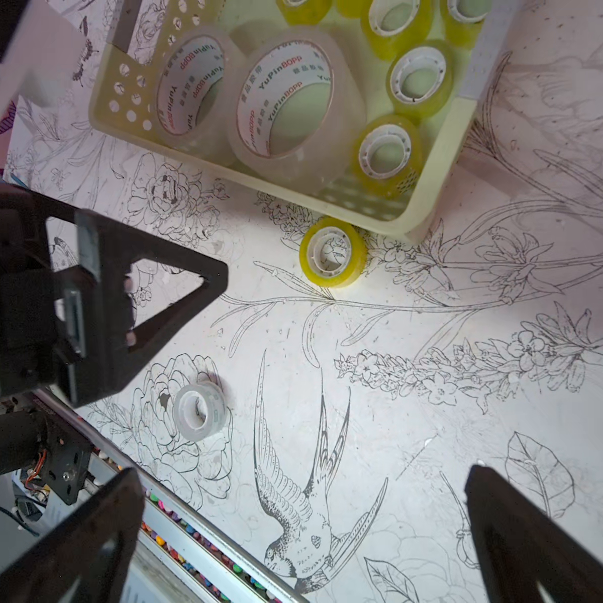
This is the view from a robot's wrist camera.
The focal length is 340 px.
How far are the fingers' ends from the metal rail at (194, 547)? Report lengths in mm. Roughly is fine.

290

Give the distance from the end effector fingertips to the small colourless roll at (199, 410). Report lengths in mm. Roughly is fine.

248

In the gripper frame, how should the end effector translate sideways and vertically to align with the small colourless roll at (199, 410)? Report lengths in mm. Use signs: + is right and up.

[-101, -143]

